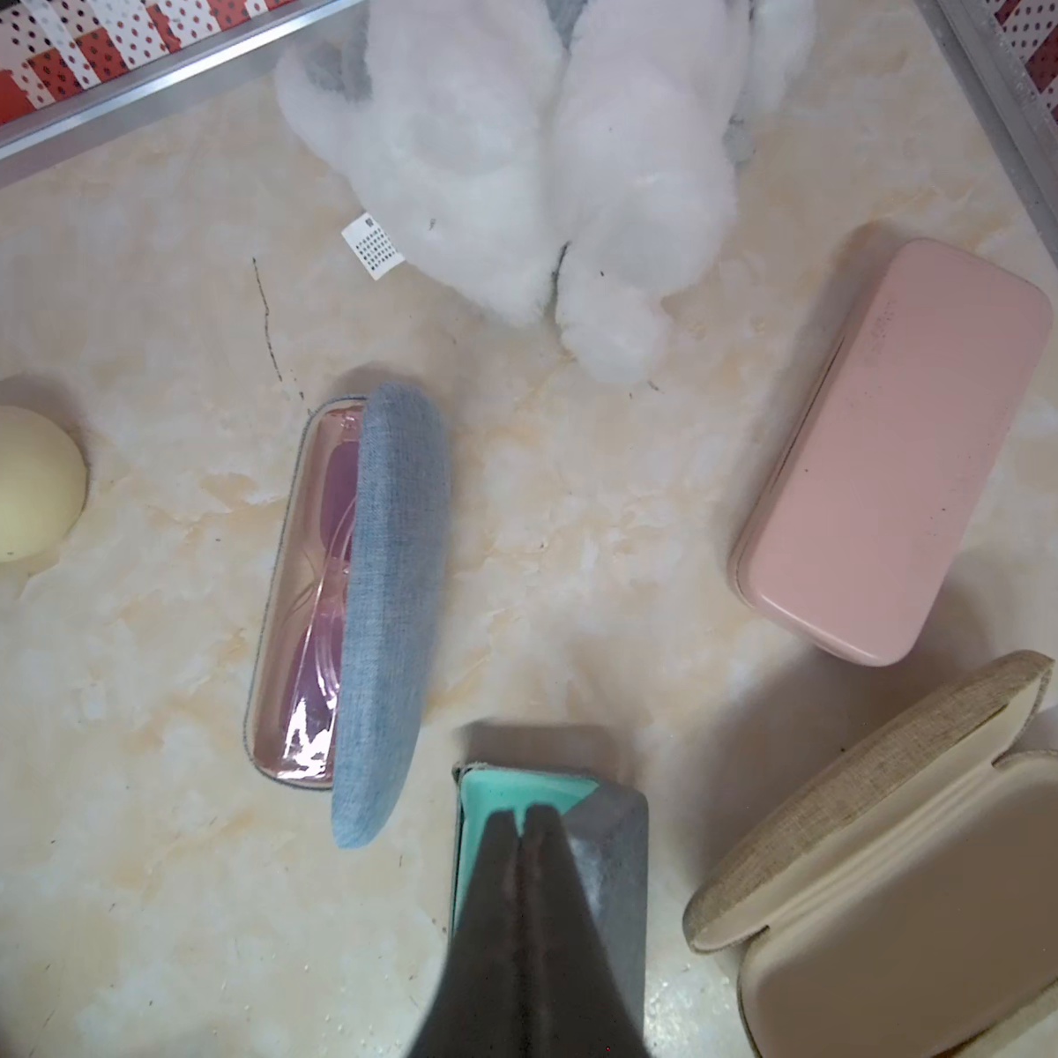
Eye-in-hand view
Measure longest side of the pink case at (860, 516). In centimeters, please. Number only. -> 17.3
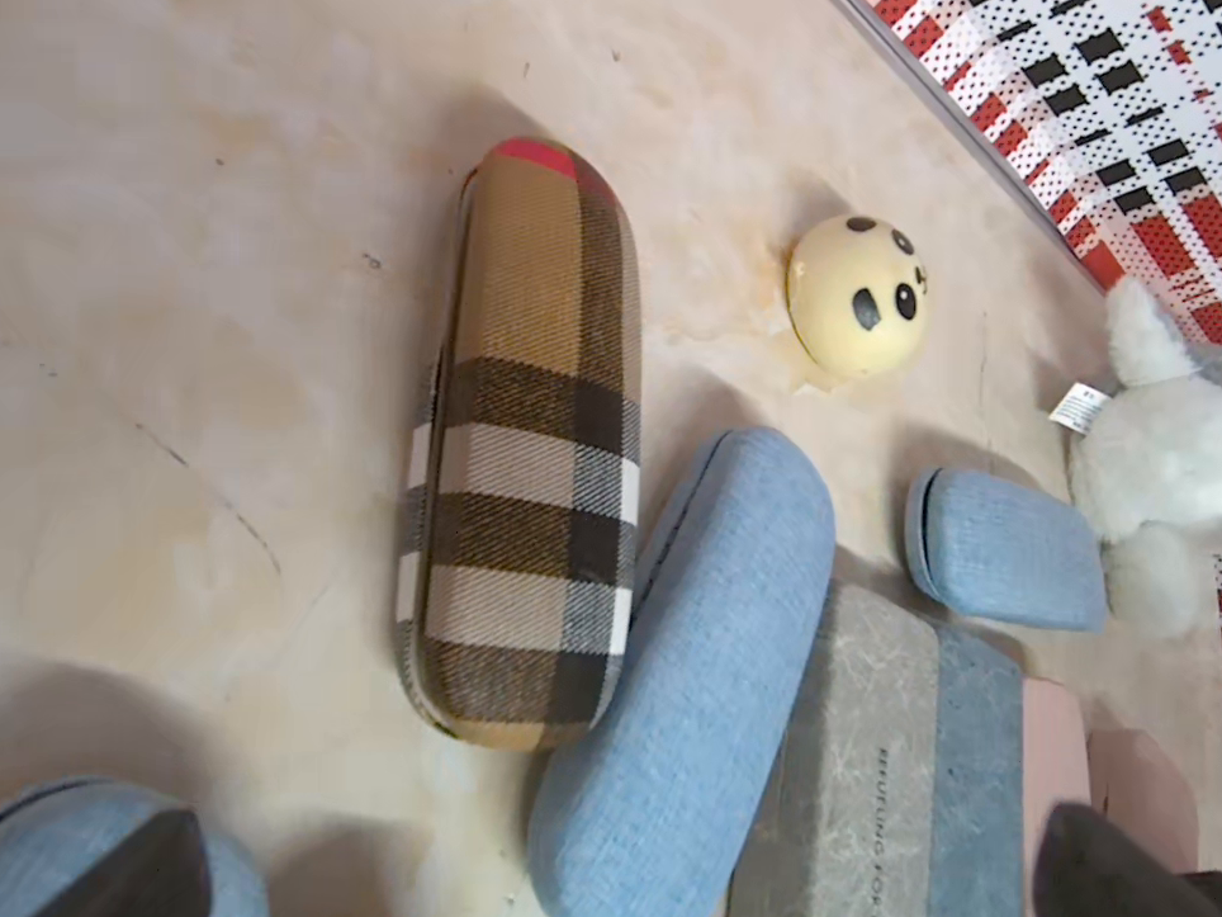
Measure longest side of the plaid case at (524, 448). In centimeters, please. Number only. -> 15.2
